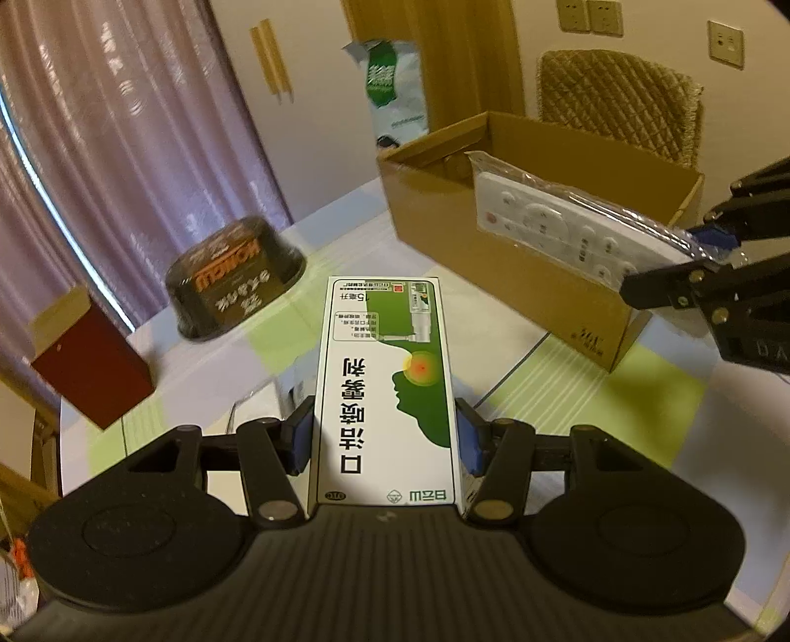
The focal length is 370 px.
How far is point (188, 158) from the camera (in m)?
1.115
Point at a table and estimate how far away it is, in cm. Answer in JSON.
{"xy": [567, 375], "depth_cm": 30.2}
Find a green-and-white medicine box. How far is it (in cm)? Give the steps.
Position in the image: (387, 389)
Edge pixels: (316, 387), (452, 394)
Size in pixels = √((452 − 316)² + (394 − 387)²) = 136 px
Real size ≈ 5.3 cm
Depth = focal length × real size ÷ size in pixels = 370 × 5.3 ÷ 136 = 14.4 cm
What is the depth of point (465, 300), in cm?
40.0
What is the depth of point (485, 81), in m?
0.739
